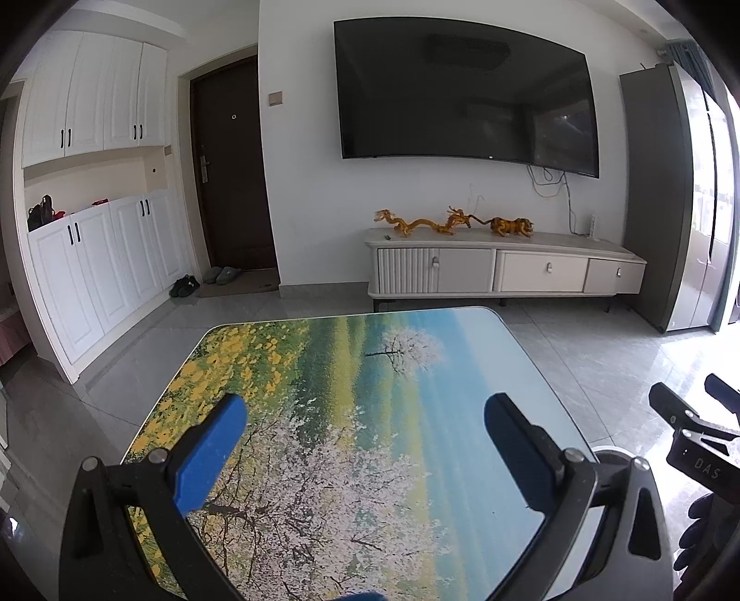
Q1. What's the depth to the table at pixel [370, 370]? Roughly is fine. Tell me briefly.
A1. 0.4 m or so.

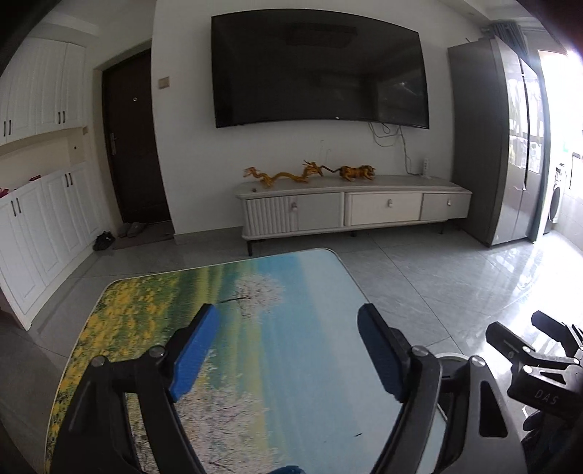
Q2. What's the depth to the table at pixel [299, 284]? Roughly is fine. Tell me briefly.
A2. 0.4 m or so.

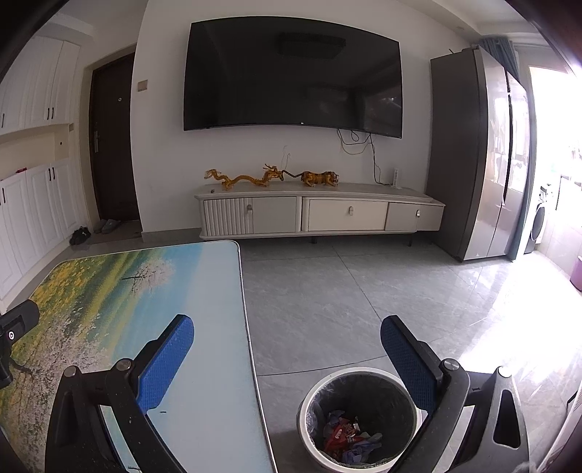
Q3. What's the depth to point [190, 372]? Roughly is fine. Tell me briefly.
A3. 0.2 m or so.

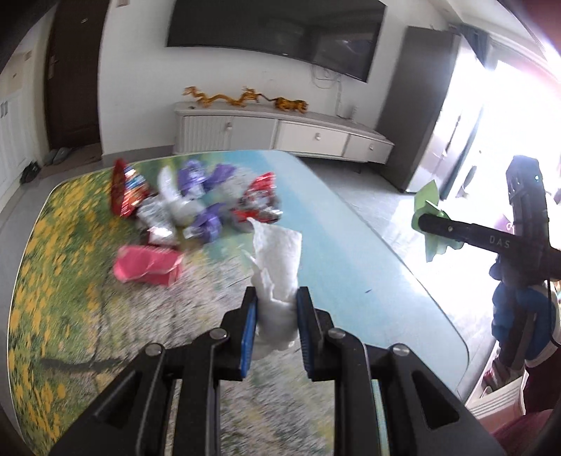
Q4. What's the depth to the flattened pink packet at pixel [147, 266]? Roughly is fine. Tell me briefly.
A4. 0.2 m or so.

